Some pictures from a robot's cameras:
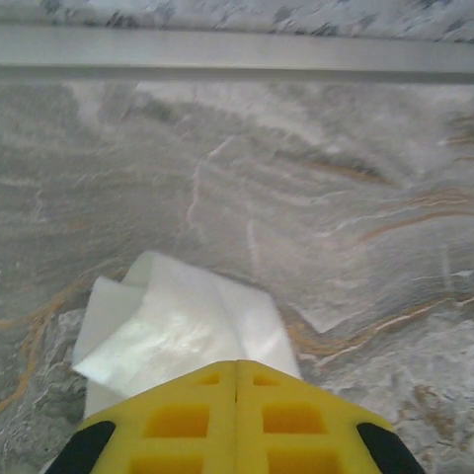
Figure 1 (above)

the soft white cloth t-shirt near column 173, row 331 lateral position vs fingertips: left 0.019 meters
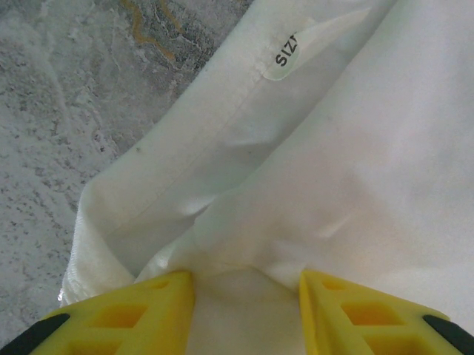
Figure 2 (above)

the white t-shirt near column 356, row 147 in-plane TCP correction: right 0.036 meters; up 0.040 meters
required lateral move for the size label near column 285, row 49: right
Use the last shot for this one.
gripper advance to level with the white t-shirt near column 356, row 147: 0.021 meters
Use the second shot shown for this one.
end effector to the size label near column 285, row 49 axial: 0.032 meters
